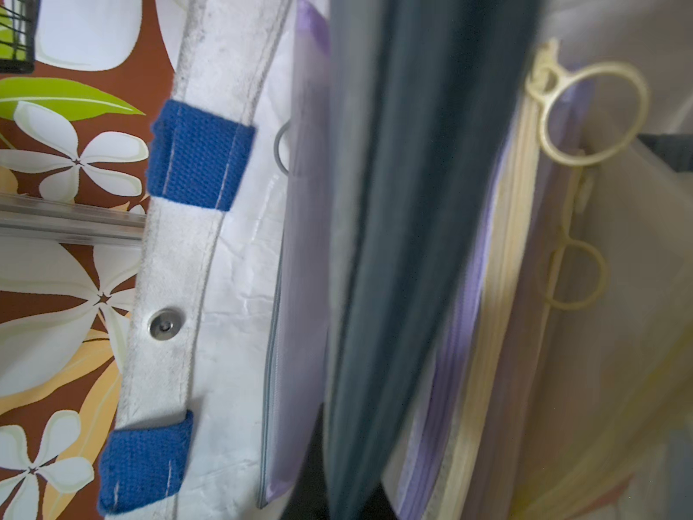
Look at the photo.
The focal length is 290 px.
### Is the spot at [538, 121] farther from the camera than the spot at [247, 271], or is it the other way around? Answer in a sentence.
For the spot at [538, 121] versus the spot at [247, 271], the deeper object is the spot at [247, 271].

### How far off is the spot at [34, 182] from whoever took this picture? Answer in centimeters. Answer in a sentence.
The spot at [34, 182] appears at a camera distance of 32.7 centimetres.

### What's the range from the camera to the spot at [98, 423]? Answer in centimeters. Answer in a sentence.
From where the picture was taken, the spot at [98, 423] is about 31.3 centimetres away.

### Find the distance between the spot at [538, 121] and the spot at [34, 182]. Answer in centimeters. Answer in a sentence.
The spot at [538, 121] and the spot at [34, 182] are 48.9 centimetres apart.

### Which sits closer to the camera, the spot at [167, 366] or the spot at [247, 376], in this frame? Answer in a sentence.
Measured from the camera, the closer of the spot at [167, 366] and the spot at [247, 376] is the spot at [167, 366].

### How far is the spot at [98, 423] located from the spot at [77, 459]? Answer in centimeters. Answer in a sentence.
The direct distance between the spot at [98, 423] and the spot at [77, 459] works out to 3.3 centimetres.

### need distance the spot at [247, 271] to the spot at [247, 376]
Answer in centimeters. Answer in a sentence.
The distance of the spot at [247, 271] from the spot at [247, 376] is about 6.0 centimetres.

